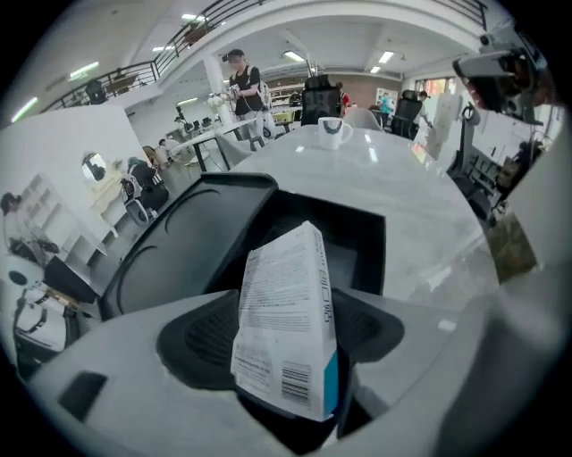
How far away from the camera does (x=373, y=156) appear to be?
0.351 metres

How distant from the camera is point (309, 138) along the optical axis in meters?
0.503

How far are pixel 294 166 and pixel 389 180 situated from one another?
0.239 meters

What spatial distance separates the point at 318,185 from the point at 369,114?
1.460m

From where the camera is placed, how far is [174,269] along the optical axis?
0.102 metres

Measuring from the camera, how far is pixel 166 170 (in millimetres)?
3117

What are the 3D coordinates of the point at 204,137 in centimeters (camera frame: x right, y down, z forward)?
(-69.7, -74.2, 92.0)

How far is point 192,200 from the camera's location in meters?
0.167

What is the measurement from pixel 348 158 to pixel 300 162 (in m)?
0.140

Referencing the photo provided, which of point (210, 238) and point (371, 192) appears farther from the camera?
point (371, 192)

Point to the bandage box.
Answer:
(287,320)

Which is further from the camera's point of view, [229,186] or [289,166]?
[289,166]

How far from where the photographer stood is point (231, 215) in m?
0.135

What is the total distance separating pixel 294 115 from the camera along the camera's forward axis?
3646 millimetres

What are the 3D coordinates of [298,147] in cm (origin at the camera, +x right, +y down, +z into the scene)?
(4.0, -27.5, 43.7)

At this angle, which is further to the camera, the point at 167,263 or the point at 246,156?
the point at 246,156

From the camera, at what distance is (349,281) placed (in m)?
0.139

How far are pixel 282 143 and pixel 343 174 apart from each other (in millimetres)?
327

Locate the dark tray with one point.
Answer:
[363, 236]
